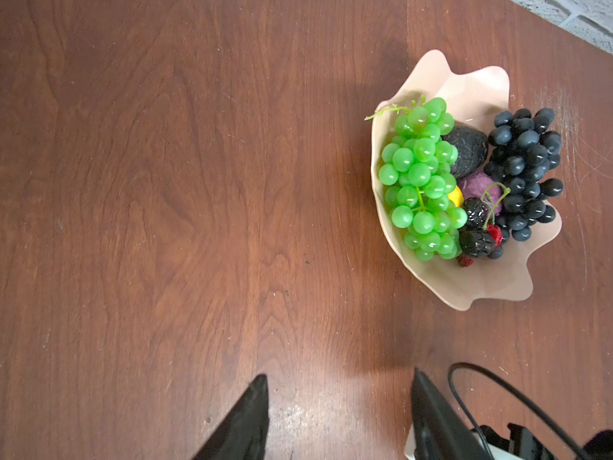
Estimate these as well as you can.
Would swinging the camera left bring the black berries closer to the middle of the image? no
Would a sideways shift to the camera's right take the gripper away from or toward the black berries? toward
